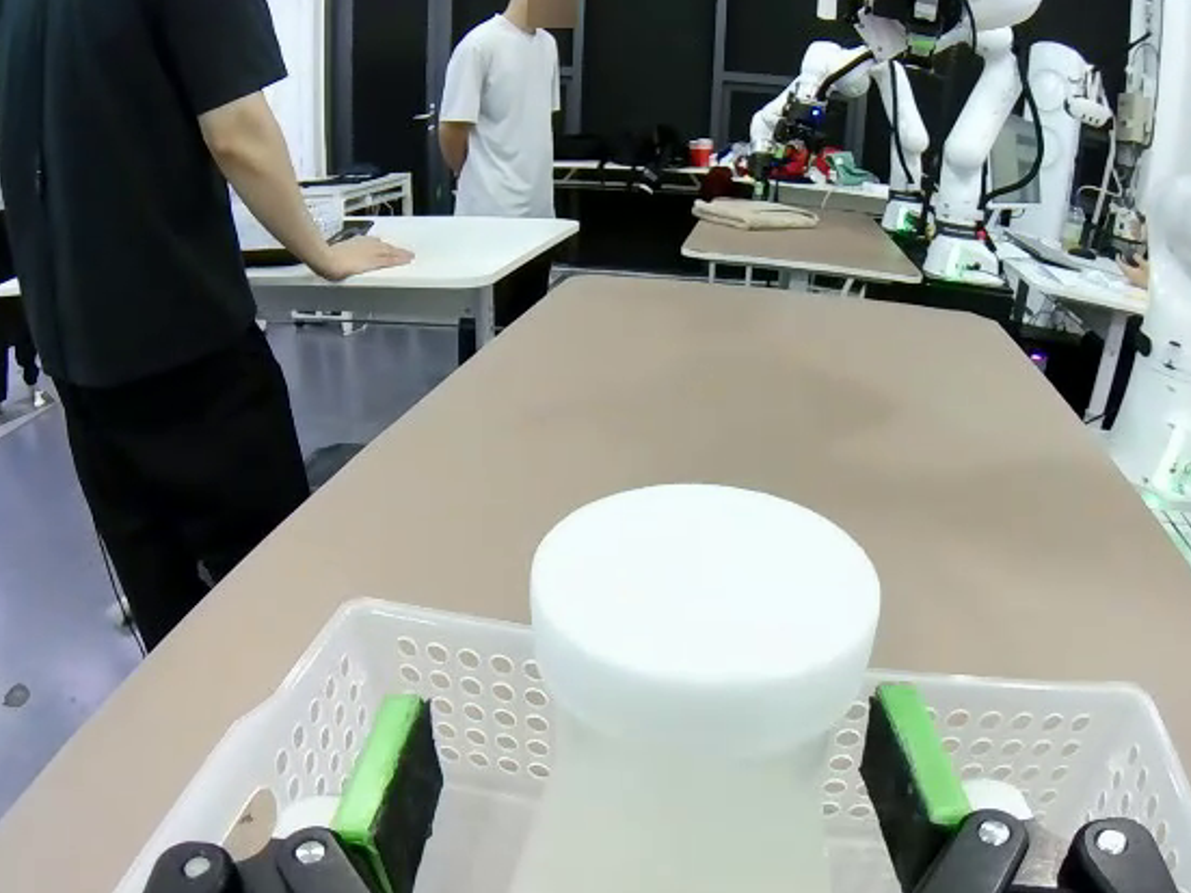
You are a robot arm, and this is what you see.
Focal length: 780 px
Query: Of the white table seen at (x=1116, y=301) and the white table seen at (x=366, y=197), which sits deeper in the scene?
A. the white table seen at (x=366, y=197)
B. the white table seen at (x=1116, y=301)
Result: A. the white table seen at (x=366, y=197)
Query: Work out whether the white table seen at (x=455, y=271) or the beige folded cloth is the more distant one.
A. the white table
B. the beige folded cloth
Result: B. the beige folded cloth
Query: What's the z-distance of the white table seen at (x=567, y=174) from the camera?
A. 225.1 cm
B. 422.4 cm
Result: B. 422.4 cm
